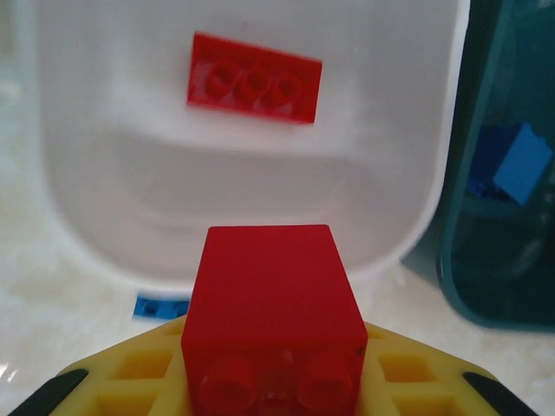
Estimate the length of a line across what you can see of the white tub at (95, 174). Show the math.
Actual size ≈ 18.1 cm
Edge pixels: (43, 147), (447, 147)
Size in the image = 447 − 43 = 404 px
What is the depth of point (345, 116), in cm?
19.9
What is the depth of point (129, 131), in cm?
17.2
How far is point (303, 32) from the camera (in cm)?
18.8
